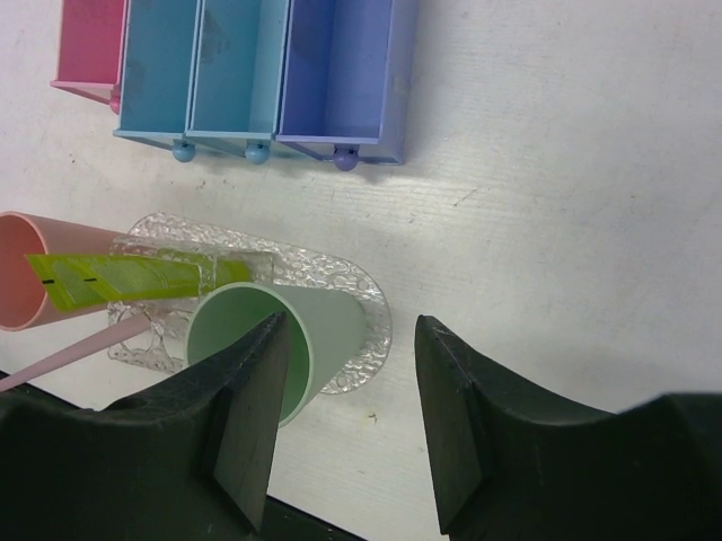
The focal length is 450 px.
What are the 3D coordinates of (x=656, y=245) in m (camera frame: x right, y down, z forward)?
(0.199, -0.016, 0.294)

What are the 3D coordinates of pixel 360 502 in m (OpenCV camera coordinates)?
(0.001, 0.199, 0.375)

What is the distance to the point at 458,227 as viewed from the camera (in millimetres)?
339

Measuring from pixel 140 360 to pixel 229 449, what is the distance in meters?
0.31

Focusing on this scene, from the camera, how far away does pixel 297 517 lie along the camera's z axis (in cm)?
39.7

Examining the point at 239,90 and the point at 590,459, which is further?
the point at 239,90

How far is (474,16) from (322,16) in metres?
0.12

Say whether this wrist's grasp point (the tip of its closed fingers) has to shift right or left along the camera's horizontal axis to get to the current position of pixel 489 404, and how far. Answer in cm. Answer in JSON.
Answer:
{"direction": "right", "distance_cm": 2.5}

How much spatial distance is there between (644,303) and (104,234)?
0.41 meters

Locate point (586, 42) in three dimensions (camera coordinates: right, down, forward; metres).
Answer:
(0.158, -0.157, 0.304)

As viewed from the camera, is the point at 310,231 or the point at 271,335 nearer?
the point at 271,335

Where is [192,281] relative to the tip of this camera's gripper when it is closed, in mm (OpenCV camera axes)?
(-115, -10, 164)

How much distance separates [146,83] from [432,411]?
37.8cm

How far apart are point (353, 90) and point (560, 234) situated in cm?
19.6

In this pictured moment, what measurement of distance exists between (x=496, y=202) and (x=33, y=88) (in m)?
0.52

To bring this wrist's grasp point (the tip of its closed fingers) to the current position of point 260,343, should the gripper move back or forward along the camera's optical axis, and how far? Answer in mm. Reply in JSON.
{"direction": "back", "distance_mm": 38}

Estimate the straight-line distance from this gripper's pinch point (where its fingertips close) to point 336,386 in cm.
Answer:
24.1

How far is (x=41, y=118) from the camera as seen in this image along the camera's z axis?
48.9cm

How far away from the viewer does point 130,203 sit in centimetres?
44.9

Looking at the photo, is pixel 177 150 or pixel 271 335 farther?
pixel 177 150

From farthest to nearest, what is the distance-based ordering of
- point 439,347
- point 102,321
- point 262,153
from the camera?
1. point 102,321
2. point 262,153
3. point 439,347

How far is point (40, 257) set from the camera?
0.906ft

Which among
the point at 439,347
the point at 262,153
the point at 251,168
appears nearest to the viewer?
the point at 439,347

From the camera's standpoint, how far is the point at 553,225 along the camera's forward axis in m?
0.32

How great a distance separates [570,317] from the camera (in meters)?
0.31

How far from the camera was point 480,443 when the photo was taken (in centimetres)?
7.3

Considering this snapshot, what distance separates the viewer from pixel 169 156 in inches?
16.93
